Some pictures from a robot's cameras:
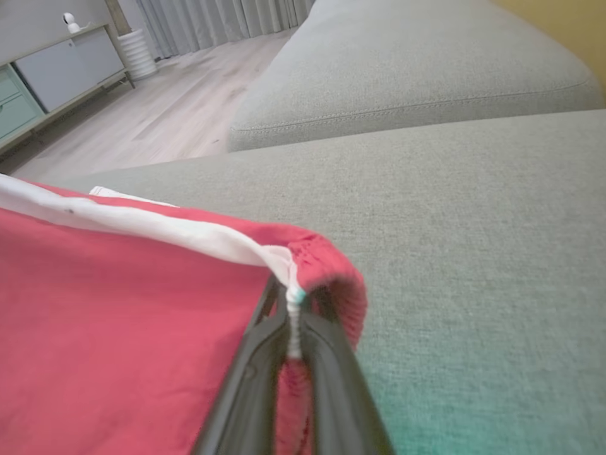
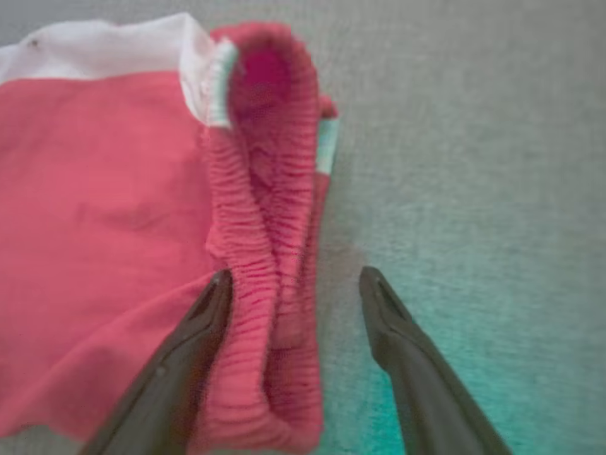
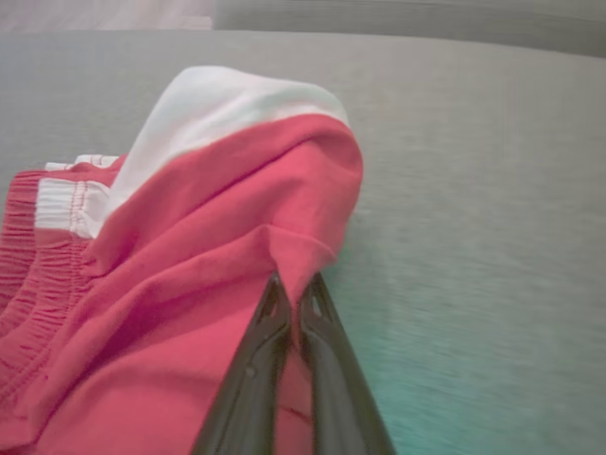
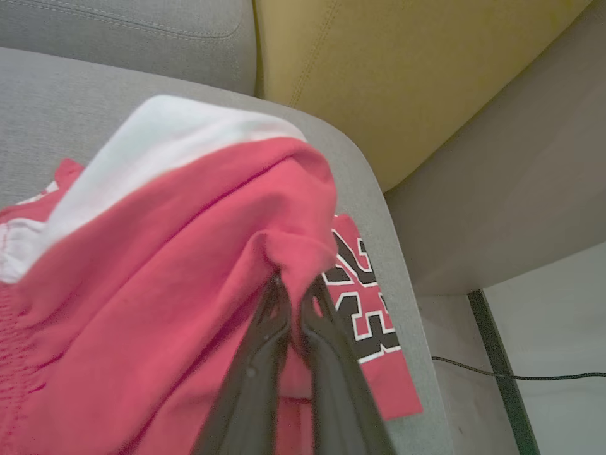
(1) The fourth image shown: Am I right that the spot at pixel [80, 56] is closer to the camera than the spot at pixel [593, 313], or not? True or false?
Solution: True
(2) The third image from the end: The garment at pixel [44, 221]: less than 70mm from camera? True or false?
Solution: False
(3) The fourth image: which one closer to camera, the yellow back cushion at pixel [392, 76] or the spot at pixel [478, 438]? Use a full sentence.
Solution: From the camera's viewpoint, the closer of the yellow back cushion at pixel [392, 76] and the spot at pixel [478, 438] is the yellow back cushion at pixel [392, 76].
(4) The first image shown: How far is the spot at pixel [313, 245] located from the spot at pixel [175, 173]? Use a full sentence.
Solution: In the real scene, the spot at pixel [313, 245] and the spot at pixel [175, 173] are separated by 275mm, point to point.
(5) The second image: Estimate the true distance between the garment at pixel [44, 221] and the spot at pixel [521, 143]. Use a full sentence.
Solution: distance from the garment at pixel [44, 221] to the spot at pixel [521, 143] is roughly 182mm
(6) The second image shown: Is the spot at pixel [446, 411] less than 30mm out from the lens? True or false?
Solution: False
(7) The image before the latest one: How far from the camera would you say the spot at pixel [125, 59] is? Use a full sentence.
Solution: The spot at pixel [125, 59] is at a depth of 266mm.
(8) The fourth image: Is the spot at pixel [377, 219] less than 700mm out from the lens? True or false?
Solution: True
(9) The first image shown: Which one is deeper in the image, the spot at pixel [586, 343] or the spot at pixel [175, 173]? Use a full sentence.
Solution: Between the spot at pixel [175, 173] and the spot at pixel [586, 343], the more distant from the lens is the spot at pixel [175, 173].
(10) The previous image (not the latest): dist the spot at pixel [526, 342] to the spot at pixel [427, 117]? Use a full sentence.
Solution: The Euclidean distance from the spot at pixel [526, 342] to the spot at pixel [427, 117] measures 139mm.
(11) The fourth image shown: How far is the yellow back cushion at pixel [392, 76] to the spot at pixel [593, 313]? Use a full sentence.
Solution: A straight line from the yellow back cushion at pixel [392, 76] to the spot at pixel [593, 313] would be 557mm long.
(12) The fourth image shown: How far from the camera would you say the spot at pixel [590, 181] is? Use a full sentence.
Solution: Relative to the camera, the spot at pixel [590, 181] sits at a depth of 371mm.
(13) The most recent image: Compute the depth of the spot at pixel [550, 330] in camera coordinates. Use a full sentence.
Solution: The spot at pixel [550, 330] appears at a camera distance of 612mm.
